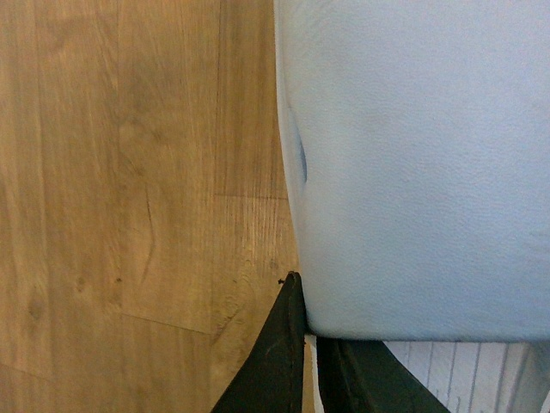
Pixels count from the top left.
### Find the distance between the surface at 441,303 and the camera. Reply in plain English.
The z-distance from the camera to the surface at 441,303 is 6.3 centimetres.

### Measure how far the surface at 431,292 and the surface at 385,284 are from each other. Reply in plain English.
Straight-line distance, the surface at 431,292 to the surface at 385,284: 0.8 centimetres.

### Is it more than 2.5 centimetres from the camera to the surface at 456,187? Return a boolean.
true

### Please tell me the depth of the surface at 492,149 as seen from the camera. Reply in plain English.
The surface at 492,149 appears at a camera distance of 6.1 centimetres.

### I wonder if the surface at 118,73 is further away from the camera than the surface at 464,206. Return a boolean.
true

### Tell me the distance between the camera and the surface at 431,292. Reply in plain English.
The distance between the lens and the surface at 431,292 is 6.3 centimetres.

